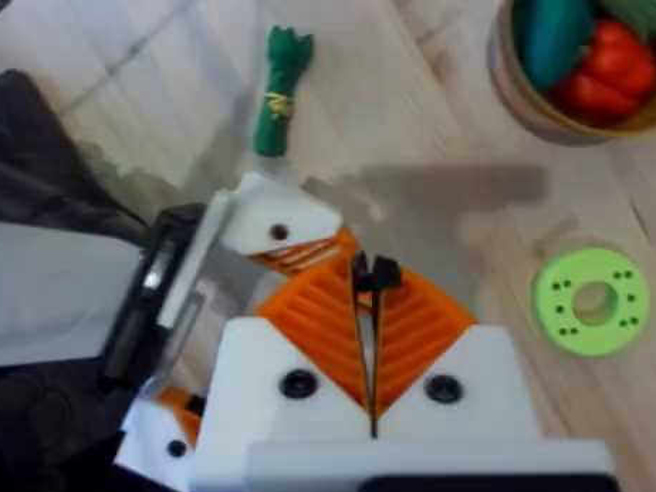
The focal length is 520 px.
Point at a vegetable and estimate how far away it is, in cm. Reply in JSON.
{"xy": [279, 87], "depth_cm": 40.3}
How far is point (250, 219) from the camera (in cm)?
25.5
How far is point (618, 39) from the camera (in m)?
0.349
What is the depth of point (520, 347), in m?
0.444
